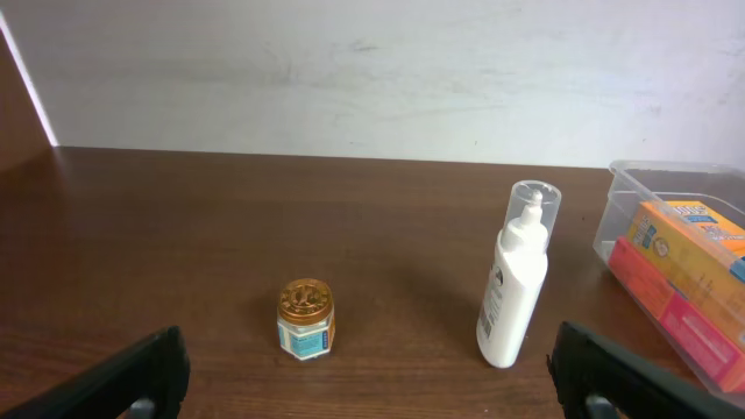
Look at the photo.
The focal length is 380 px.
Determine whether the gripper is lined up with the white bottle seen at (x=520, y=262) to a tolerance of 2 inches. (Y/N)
N.
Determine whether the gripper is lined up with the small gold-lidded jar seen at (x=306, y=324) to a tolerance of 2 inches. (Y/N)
N.
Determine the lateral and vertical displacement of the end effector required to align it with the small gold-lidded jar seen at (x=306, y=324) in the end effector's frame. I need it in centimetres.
Left by 4.7 centimetres, down by 11.7 centimetres.
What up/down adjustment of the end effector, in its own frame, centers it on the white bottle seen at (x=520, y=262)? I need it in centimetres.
Down by 6.2 centimetres.
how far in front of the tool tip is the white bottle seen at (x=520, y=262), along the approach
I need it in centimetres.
13.0 centimetres.
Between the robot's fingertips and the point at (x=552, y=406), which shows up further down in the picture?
The point at (x=552, y=406).
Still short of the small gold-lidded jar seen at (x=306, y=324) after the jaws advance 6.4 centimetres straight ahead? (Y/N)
Y.
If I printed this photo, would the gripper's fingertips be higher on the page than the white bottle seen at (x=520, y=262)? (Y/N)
N.
